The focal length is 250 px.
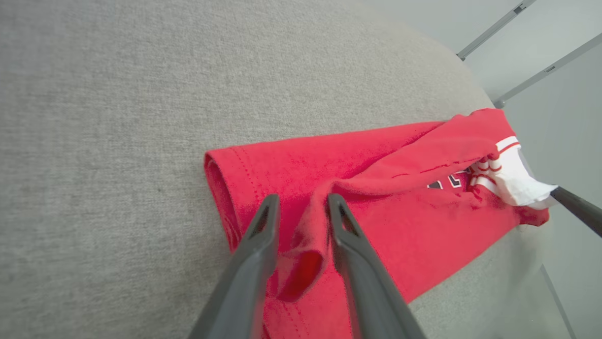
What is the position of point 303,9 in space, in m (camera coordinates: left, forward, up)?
(-0.003, 0.264, 0.166)

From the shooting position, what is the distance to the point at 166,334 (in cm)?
10.3

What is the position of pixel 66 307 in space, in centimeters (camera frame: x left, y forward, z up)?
(9.0, 9.0, -5.2)

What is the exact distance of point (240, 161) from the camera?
133 millimetres

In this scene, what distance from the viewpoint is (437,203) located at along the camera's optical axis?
0.727 feet

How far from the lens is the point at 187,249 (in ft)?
0.388

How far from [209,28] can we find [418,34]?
423 millimetres

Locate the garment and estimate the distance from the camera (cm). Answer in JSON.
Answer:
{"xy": [390, 203], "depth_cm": 19.2}

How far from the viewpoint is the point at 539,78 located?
1.052 metres

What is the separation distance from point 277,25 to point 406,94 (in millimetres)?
164

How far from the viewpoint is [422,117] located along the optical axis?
0.953 feet

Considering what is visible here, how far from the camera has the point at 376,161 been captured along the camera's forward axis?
171 mm

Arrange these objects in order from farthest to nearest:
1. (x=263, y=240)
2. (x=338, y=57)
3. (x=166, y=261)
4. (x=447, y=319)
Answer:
1. (x=338, y=57)
2. (x=447, y=319)
3. (x=166, y=261)
4. (x=263, y=240)

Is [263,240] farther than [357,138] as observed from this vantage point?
No

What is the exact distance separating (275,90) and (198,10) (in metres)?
0.081

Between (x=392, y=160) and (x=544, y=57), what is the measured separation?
4.602 ft

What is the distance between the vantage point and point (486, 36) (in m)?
1.055

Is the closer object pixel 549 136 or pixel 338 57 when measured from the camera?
pixel 338 57
